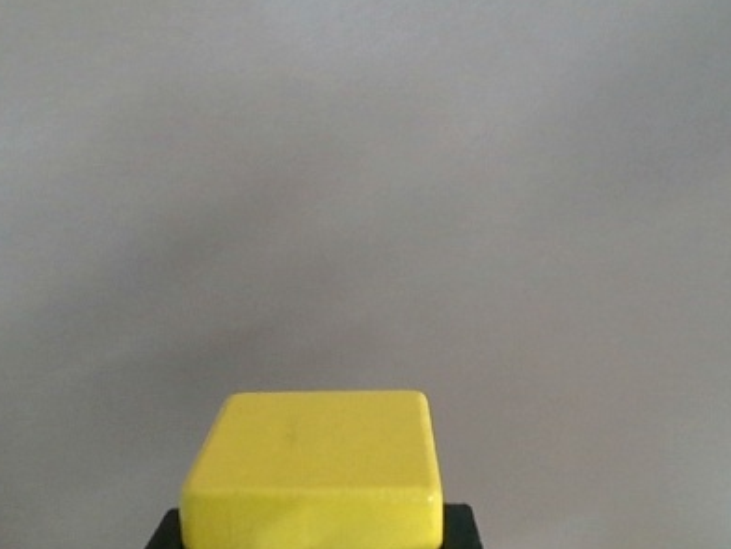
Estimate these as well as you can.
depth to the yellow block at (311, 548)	135 millimeters
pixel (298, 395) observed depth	175 millimeters
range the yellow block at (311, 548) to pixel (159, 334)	247 millimeters
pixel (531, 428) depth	398 millimeters
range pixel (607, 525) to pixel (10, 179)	375 millimeters
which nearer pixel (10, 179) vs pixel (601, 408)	Pixel (10, 179)
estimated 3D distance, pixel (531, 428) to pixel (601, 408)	41 millimeters
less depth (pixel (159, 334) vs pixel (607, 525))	Pixel (159, 334)
